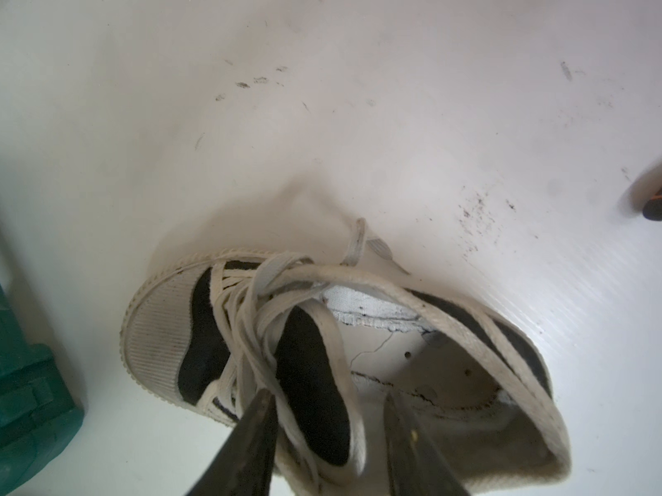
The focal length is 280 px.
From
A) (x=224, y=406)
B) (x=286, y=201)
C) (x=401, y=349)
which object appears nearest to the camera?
(x=224, y=406)

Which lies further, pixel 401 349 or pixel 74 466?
pixel 74 466

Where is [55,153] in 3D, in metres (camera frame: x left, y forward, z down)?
(0.207, 0.206, -0.066)

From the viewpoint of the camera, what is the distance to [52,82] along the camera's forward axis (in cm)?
20.9

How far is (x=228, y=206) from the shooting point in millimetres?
196

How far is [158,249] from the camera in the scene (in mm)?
199

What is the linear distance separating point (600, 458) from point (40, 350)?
0.38m

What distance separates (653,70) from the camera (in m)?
0.18

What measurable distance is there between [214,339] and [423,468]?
130 mm

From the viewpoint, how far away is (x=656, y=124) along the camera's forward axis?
17.6 cm

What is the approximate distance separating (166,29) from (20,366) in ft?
0.77

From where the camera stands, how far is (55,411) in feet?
0.59

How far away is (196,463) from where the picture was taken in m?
0.19

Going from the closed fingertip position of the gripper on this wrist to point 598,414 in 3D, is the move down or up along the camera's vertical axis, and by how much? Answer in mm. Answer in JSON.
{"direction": "down", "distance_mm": 51}

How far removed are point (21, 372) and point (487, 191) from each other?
0.32 m

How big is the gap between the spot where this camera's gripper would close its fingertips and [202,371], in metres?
0.10

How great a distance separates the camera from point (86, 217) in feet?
0.67

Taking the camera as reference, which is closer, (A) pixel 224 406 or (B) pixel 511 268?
(A) pixel 224 406

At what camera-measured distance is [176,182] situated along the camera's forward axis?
20.0 centimetres

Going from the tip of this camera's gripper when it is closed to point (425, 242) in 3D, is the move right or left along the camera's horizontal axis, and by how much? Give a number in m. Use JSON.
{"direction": "right", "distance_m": 0.064}

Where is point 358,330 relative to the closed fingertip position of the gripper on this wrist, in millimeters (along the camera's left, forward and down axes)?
(-18, 79, -2)

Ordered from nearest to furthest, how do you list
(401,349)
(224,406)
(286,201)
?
(224,406) → (401,349) → (286,201)

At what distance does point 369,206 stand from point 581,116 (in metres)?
0.15

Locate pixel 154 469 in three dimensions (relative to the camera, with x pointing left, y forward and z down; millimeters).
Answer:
(124, 195, 146)

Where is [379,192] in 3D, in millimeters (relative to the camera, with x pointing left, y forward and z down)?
(-33, 188, -35)

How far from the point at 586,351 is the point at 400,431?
0.591 feet
